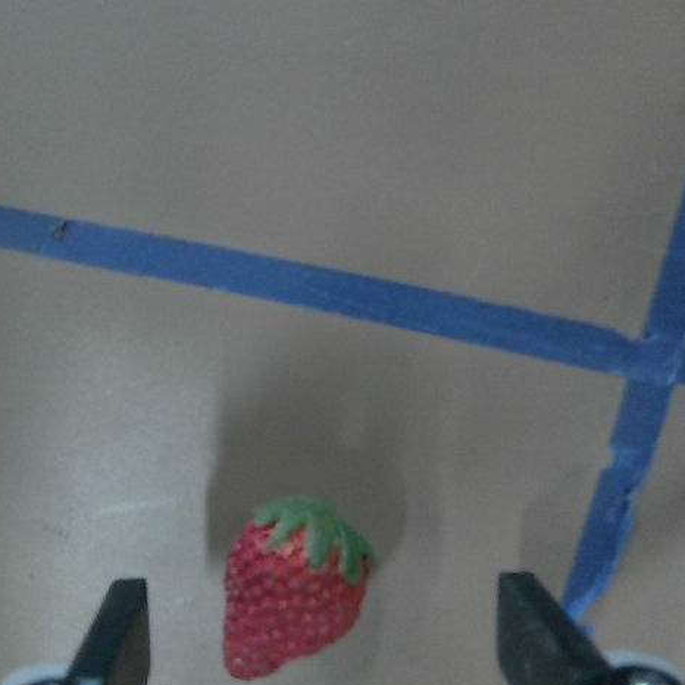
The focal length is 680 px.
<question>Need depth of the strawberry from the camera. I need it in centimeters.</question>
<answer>13.6 cm.</answer>
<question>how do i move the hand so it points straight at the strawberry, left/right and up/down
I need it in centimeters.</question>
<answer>Left: 0.5 cm, up: 1.8 cm.</answer>
